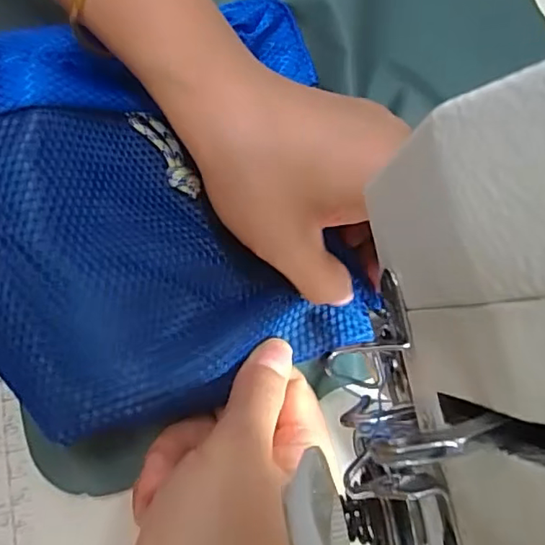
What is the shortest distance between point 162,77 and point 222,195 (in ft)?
0.159

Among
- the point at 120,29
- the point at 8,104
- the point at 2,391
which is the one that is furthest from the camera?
the point at 2,391

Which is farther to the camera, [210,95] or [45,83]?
[45,83]

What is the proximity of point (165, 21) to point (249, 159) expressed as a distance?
0.058m

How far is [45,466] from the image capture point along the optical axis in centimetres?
23.9

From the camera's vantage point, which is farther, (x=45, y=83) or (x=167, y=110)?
(x=45, y=83)

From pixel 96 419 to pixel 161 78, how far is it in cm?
12.6

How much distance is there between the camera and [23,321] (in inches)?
8.65

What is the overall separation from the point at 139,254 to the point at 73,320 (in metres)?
0.037

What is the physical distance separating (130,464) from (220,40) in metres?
0.179

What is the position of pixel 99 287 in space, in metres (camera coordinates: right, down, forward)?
(-0.072, 0.004, 0.229)

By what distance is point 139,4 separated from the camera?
17.5cm

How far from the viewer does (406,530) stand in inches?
5.19

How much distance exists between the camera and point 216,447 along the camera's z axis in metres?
0.191

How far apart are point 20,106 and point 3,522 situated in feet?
0.553

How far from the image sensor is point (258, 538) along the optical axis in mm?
173

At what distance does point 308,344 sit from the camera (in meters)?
0.248

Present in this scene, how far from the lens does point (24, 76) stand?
207 millimetres

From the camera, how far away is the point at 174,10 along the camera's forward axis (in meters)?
0.182

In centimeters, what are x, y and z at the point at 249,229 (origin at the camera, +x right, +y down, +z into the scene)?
(-0.9, -1.8, 20.6)

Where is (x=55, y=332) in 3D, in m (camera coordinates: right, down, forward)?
(-0.085, 0.021, 0.221)

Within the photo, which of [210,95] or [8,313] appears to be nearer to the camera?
[210,95]

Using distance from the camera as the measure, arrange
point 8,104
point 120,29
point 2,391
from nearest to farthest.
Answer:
point 120,29, point 8,104, point 2,391
